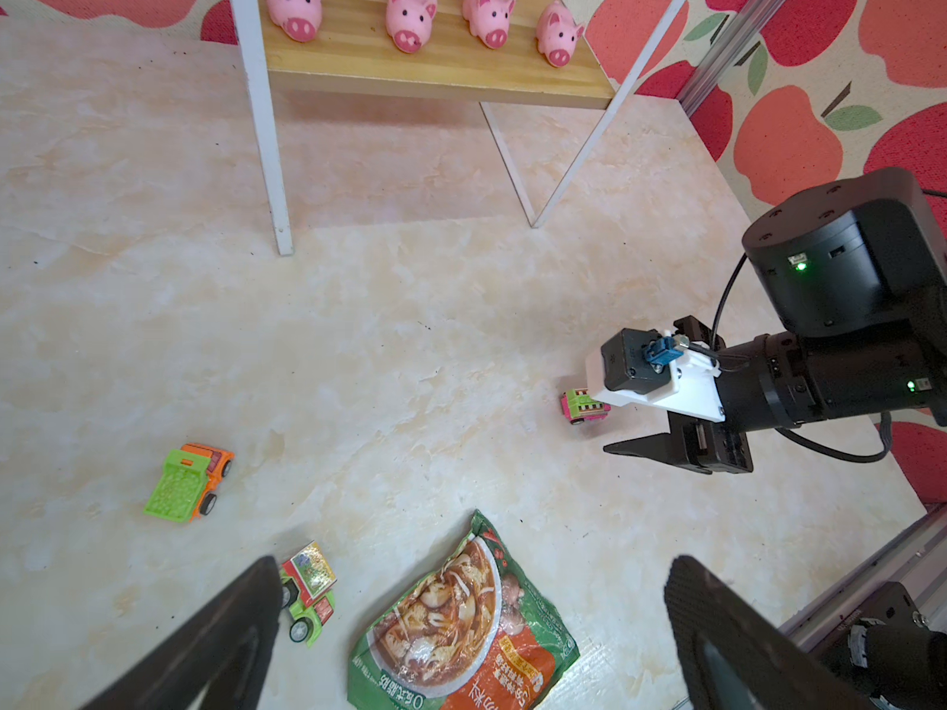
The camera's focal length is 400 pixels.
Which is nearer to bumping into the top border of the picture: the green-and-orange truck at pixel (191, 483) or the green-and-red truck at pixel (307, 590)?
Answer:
the green-and-orange truck
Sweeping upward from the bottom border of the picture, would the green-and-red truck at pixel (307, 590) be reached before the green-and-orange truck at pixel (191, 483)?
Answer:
yes
